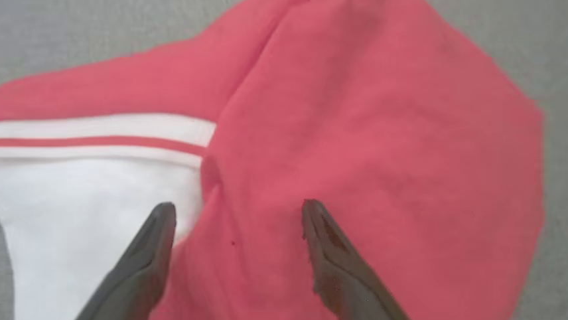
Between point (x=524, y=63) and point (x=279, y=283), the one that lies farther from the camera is point (x=524, y=63).
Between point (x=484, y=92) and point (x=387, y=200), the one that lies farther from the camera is point (x=484, y=92).
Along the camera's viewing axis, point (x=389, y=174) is 11.8cm out.
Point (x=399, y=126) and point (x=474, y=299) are 6.5cm apart.
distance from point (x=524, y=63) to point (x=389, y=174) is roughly 15.4cm
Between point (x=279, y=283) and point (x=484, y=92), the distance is 10.8cm.
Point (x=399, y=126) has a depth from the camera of 12.3cm.
